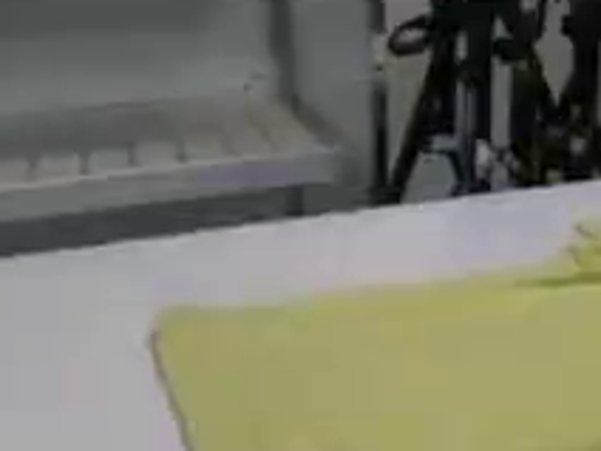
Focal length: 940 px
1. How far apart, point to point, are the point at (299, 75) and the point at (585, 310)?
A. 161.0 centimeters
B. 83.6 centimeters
B.
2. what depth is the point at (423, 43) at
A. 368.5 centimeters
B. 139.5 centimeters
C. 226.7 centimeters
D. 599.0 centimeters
B.
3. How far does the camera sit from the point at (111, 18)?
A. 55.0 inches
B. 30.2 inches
A.
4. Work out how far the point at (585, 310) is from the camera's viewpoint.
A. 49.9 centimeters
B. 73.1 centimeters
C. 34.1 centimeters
A.
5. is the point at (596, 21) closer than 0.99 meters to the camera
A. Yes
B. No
B.
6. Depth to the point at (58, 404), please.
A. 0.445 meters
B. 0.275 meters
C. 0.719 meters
A.
